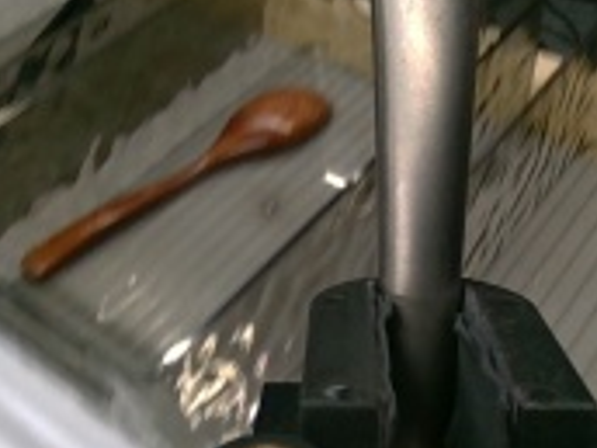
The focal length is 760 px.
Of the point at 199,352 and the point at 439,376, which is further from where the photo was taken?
the point at 199,352

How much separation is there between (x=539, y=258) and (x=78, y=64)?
23.5cm

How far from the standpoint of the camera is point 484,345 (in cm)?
8.3

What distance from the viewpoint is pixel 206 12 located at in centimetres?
42.0

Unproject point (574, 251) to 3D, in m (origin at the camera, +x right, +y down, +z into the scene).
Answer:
(0.124, 0.013, 0.331)

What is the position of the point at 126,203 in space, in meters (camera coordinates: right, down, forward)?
(-0.083, -0.010, 0.375)

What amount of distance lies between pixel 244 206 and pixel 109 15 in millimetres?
115

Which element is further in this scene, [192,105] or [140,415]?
[192,105]

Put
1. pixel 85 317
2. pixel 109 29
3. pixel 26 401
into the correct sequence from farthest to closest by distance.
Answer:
pixel 109 29 → pixel 85 317 → pixel 26 401

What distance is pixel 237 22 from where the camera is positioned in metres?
0.44

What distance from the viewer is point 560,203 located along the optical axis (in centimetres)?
35.2

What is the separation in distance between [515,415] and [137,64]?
0.35m

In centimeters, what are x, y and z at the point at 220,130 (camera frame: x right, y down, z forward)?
(-4.2, -5.1, 42.3)

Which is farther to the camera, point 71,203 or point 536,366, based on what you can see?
point 71,203

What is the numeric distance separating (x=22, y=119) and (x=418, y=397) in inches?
12.41

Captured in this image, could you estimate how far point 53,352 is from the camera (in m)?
0.29

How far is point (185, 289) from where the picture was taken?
344 mm

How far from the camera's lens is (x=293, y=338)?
0.927 ft

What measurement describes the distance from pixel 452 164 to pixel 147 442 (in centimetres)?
21.9

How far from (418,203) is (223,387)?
0.614ft

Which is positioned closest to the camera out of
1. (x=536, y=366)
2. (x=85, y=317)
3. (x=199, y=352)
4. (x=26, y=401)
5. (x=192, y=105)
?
(x=536, y=366)

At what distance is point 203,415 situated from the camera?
10.00 inches

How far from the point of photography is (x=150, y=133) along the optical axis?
1.362 feet
